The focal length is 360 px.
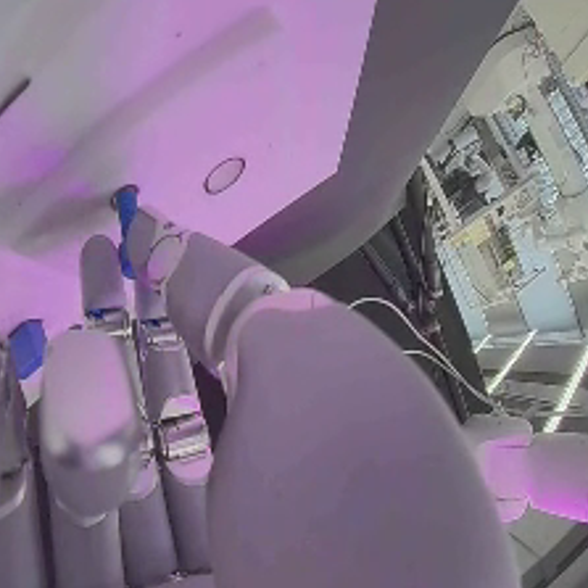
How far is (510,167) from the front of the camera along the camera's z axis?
3.205 m

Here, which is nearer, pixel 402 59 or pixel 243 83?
pixel 243 83

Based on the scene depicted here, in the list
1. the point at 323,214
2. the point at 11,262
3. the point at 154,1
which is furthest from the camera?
the point at 323,214

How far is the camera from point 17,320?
0.448 ft

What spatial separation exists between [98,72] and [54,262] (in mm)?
79

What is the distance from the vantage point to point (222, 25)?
0.322 ft

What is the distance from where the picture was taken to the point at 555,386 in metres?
3.842

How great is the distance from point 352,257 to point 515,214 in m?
3.251

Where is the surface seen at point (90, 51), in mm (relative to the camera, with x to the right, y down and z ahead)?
(-48, -51, 73)

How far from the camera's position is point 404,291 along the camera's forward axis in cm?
72.3

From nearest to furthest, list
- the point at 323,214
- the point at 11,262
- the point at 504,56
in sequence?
the point at 11,262
the point at 323,214
the point at 504,56

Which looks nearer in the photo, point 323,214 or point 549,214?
point 323,214

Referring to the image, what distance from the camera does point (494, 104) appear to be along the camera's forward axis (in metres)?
2.235

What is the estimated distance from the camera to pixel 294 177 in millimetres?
233

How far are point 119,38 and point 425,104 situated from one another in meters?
0.258

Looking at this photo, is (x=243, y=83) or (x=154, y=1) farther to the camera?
(x=243, y=83)

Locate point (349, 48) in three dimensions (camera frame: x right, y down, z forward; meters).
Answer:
(0.027, -0.090, 0.151)

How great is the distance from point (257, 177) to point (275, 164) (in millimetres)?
12

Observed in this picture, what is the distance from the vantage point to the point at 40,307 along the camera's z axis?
145mm

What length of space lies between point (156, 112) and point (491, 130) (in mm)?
3866

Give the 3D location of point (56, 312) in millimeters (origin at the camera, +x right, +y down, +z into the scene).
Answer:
(-123, 5, 159)

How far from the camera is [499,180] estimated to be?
334.3 centimetres

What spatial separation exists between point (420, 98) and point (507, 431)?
0.355 meters
